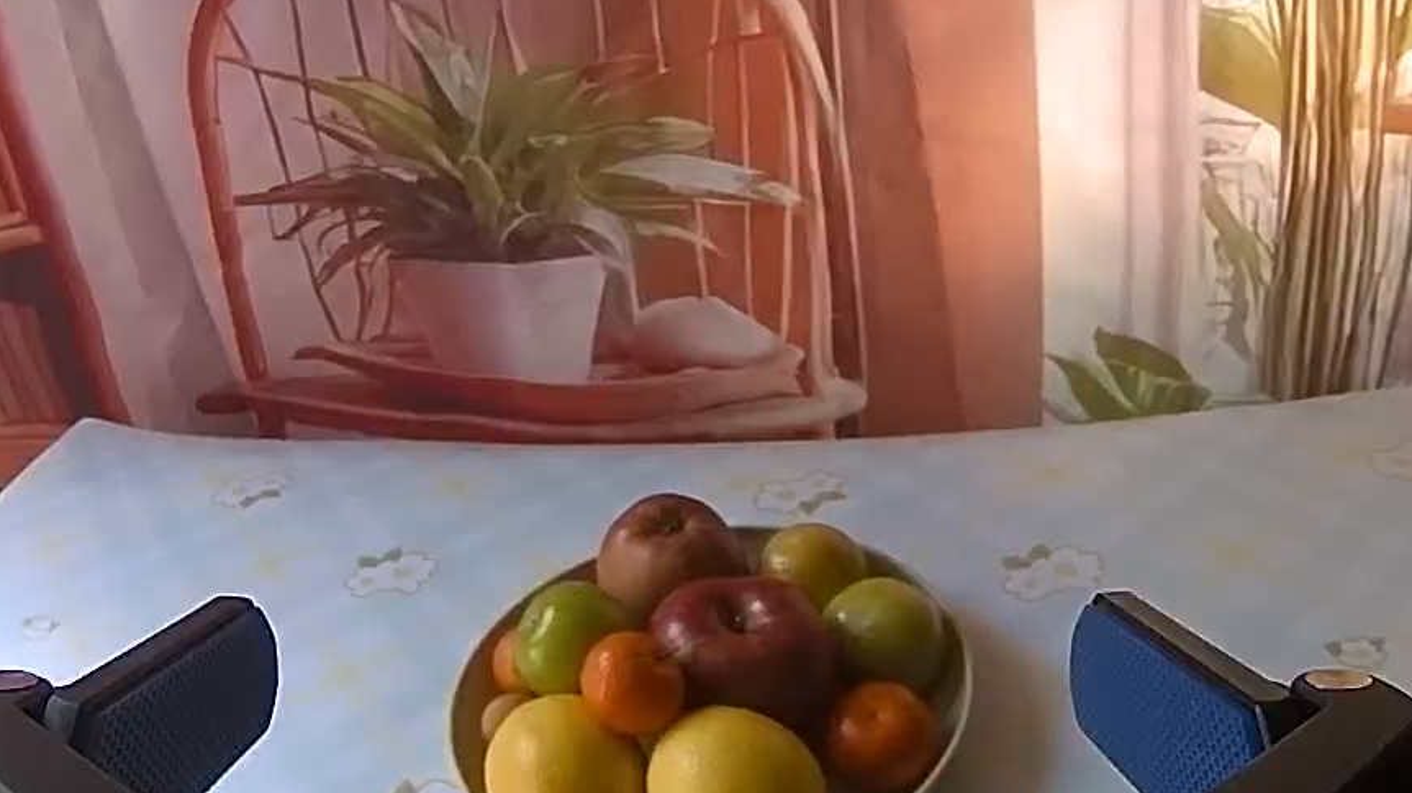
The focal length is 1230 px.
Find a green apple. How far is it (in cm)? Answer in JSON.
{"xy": [890, 623], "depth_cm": 42.9}
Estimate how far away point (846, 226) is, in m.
0.692
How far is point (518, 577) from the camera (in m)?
0.556
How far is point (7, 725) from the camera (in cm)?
7.8
